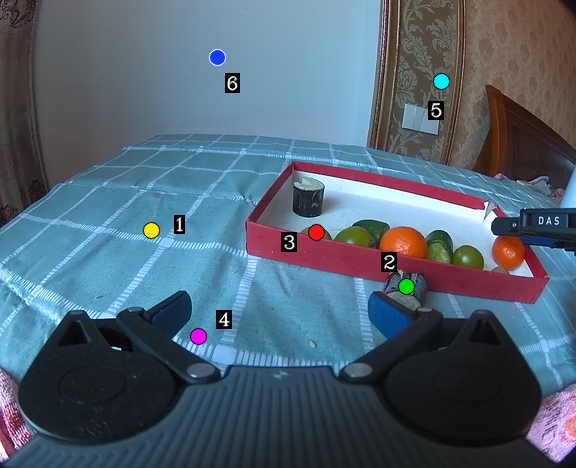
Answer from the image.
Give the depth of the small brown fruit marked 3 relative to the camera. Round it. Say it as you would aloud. Twenty-two centimetres.
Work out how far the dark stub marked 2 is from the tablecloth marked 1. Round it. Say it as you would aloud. Twenty-four centimetres.
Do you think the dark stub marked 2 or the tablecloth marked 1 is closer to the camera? The dark stub.
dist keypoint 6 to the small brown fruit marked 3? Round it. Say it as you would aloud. Seventy-six centimetres.
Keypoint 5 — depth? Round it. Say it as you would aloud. Seventy-five centimetres.
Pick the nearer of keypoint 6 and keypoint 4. Keypoint 4.
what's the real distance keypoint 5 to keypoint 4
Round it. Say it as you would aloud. One hundred eight centimetres.
